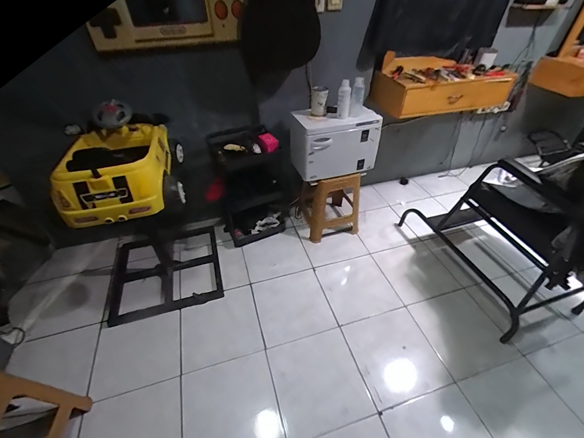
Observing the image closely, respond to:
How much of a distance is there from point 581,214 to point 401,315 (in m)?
0.881

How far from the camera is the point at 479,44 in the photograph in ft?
5.990

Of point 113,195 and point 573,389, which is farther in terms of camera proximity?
point 573,389

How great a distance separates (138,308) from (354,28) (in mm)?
1966

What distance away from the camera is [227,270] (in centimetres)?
172.3

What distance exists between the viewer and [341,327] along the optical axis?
145.0 cm

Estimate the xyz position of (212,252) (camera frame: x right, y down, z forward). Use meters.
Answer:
(-0.536, 0.228, 1.870)

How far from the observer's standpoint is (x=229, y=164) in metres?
1.478

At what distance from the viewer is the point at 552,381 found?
4.112 ft

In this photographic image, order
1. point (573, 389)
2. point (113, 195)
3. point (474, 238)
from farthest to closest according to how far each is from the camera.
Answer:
point (474, 238), point (573, 389), point (113, 195)

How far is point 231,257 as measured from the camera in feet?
5.917

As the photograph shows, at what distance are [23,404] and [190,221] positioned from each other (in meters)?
1.178

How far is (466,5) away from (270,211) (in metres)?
1.712

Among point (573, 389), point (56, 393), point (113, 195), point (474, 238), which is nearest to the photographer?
point (113, 195)

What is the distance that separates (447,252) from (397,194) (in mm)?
673

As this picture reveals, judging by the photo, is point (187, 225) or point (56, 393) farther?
point (187, 225)

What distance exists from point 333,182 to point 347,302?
2.332 ft

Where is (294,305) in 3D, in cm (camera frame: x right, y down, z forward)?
(1.5, 47.4, 153.1)

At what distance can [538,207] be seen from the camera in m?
1.173

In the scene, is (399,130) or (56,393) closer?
(56,393)

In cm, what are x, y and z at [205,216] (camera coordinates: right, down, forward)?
(-61.6, -1.9, 199.2)

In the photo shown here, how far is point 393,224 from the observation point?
81.82 inches

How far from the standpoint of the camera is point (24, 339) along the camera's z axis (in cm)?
139.7
